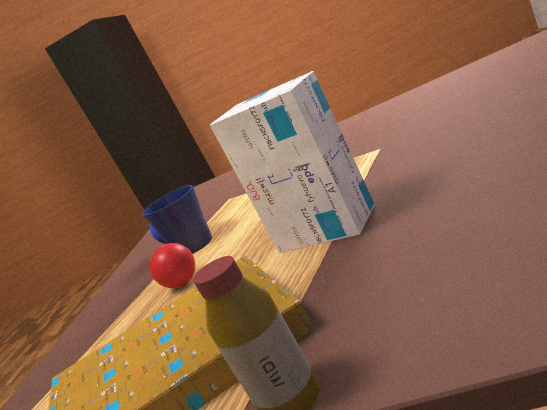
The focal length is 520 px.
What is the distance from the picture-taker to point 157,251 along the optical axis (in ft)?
2.115

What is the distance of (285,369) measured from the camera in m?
0.342

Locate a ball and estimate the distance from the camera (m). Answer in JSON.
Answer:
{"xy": [172, 265], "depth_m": 0.631}

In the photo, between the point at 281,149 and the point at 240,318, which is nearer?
the point at 240,318

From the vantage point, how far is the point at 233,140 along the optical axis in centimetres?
55.7

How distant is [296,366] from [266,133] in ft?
0.862

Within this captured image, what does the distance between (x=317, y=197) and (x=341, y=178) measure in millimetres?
32

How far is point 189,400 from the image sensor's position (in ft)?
1.333

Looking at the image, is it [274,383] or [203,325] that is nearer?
[274,383]

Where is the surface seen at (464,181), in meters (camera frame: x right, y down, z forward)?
(0.202, -0.025, 0.551)

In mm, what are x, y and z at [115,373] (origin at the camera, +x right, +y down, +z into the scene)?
(-142, 151, 466)

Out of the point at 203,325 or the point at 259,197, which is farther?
the point at 259,197

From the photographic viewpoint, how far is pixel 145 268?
2.646 ft

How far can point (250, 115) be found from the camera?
53.4 cm

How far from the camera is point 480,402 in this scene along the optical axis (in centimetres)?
30.8

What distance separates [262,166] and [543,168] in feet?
0.902

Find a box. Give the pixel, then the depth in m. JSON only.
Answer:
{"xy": [296, 165], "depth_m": 0.541}

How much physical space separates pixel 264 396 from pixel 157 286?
390mm

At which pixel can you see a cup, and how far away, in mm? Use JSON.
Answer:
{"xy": [179, 219], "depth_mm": 732}

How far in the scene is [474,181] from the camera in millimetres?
542

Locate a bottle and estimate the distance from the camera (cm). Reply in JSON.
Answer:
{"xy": [256, 342], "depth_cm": 33.1}
